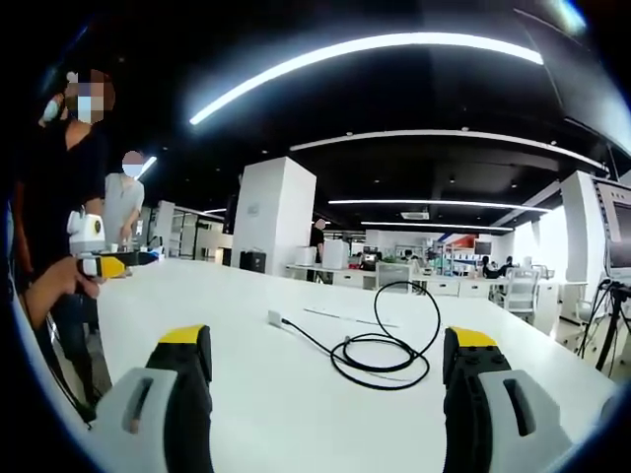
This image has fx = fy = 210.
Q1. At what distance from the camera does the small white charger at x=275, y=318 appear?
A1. 0.47m

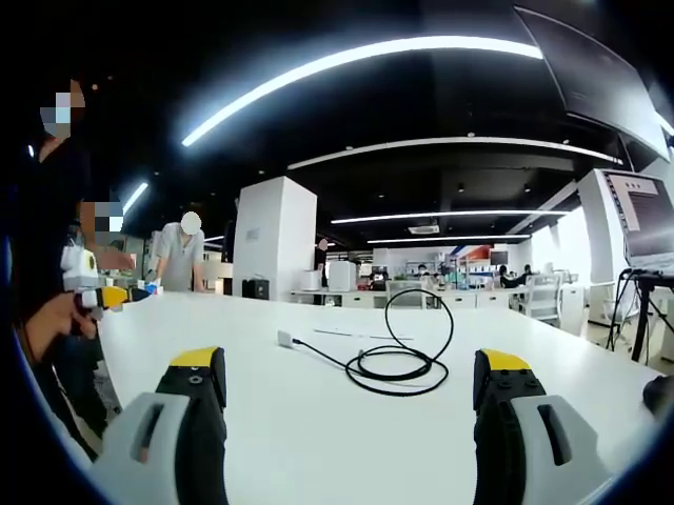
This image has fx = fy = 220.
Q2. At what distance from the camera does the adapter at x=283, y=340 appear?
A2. 0.49m

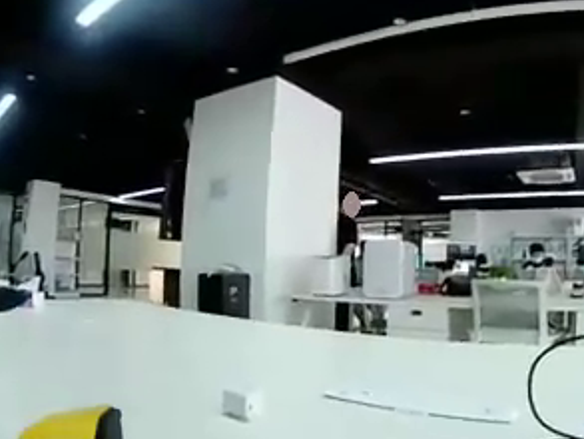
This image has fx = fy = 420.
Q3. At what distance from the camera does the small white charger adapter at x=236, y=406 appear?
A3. 0.53m

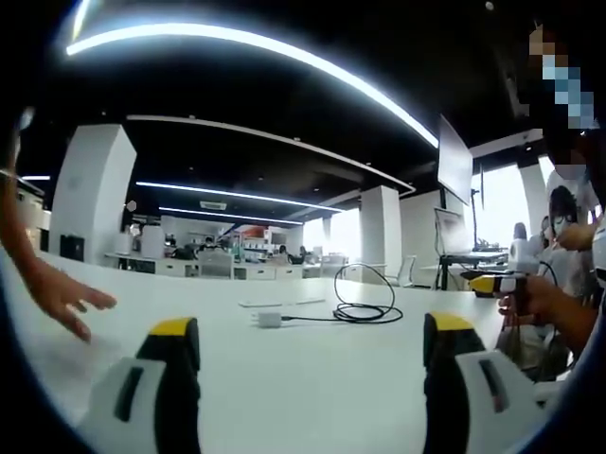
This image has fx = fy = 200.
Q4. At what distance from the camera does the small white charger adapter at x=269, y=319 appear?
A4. 0.40m

